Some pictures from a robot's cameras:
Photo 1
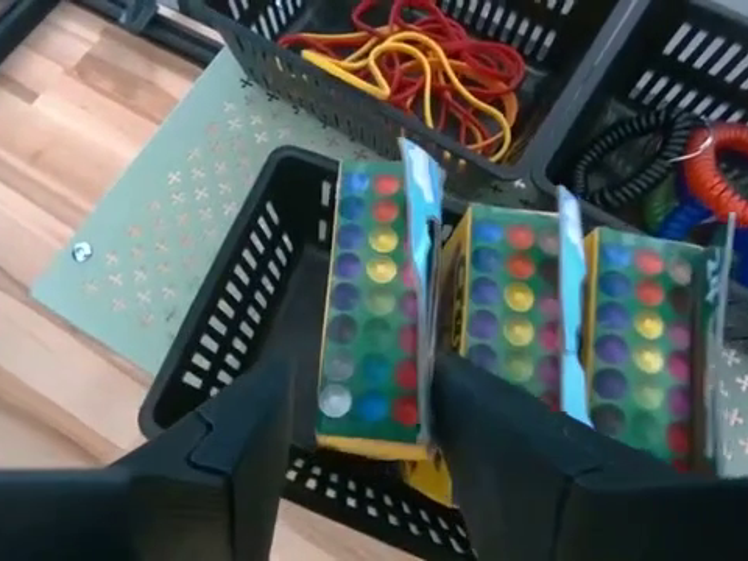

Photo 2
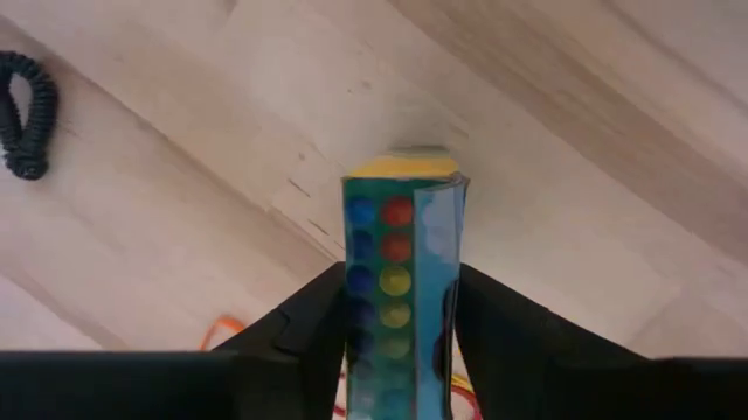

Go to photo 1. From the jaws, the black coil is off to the right as seen in the photo.
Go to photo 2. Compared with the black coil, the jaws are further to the right in the image.
